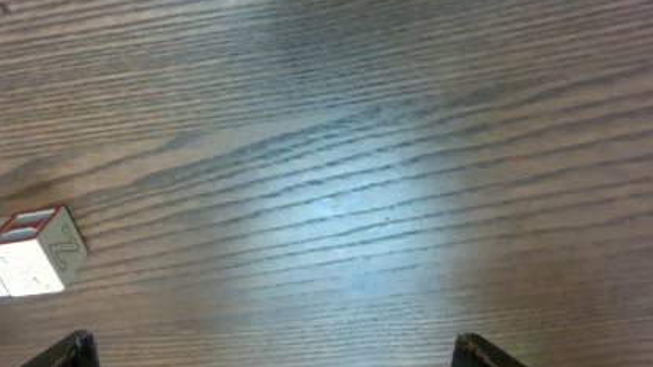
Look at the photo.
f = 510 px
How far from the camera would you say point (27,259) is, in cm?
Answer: 22.2 cm
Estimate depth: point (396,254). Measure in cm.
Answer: 25.1 cm
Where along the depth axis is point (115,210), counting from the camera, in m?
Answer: 0.243 m
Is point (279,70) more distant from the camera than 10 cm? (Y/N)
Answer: Y
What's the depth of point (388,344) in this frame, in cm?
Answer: 28.2 cm
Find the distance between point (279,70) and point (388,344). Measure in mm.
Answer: 162 mm
